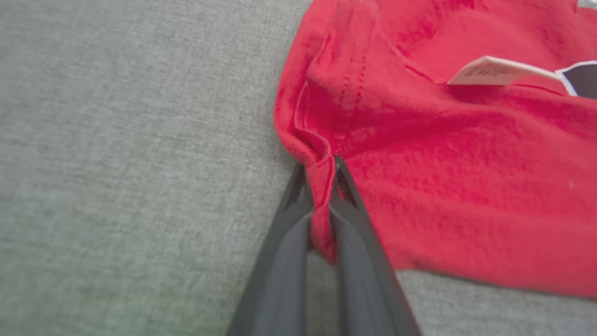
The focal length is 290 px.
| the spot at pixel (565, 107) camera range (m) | 0.11 |
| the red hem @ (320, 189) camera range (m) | 0.09 |
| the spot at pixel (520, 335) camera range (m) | 0.08 |
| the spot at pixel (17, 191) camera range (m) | 0.08 |
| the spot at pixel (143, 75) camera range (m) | 0.11 |
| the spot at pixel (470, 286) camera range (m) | 0.09 |
